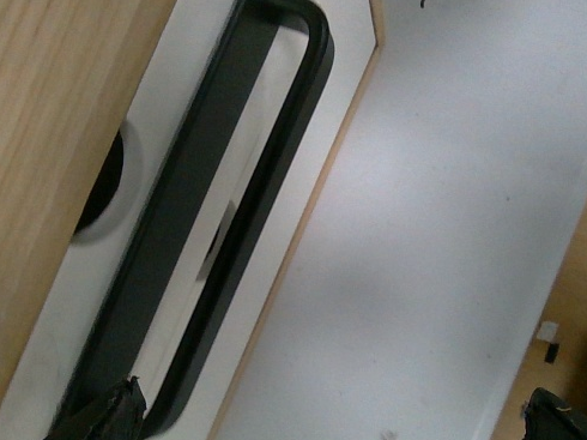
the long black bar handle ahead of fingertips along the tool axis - 120 millimetres.
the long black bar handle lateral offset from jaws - 5 millimetres to the left.
